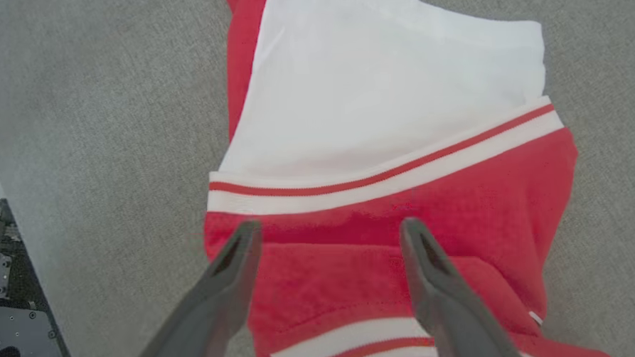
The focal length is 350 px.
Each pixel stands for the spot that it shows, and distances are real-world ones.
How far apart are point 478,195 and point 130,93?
0.180 meters

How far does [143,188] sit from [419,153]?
0.138m

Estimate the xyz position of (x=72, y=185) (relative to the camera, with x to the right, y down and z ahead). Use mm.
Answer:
(-133, 4, 195)

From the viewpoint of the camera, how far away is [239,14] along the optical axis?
0.156m

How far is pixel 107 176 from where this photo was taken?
18.9cm

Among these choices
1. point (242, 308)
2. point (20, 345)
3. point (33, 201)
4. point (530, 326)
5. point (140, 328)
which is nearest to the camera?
point (242, 308)

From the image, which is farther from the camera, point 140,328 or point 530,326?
point 140,328

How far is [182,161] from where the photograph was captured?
0.590ft

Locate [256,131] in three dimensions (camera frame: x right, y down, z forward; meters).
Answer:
(-0.025, -0.019, 0.148)

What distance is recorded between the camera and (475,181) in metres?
0.146

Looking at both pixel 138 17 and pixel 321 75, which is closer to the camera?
pixel 321 75

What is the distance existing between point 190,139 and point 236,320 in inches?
4.72

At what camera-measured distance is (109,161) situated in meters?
0.189

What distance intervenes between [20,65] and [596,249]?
12.90 inches

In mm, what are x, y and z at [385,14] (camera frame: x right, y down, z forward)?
(31, -75, 159)

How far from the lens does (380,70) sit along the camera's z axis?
0.155m

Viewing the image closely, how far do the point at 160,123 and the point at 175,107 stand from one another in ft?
0.037

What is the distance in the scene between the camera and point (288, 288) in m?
0.121

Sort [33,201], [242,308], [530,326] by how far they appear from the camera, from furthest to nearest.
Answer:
[33,201], [530,326], [242,308]

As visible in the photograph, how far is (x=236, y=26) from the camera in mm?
158

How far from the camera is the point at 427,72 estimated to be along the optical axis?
0.514ft

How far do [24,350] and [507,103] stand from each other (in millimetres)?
488

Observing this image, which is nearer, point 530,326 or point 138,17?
point 530,326
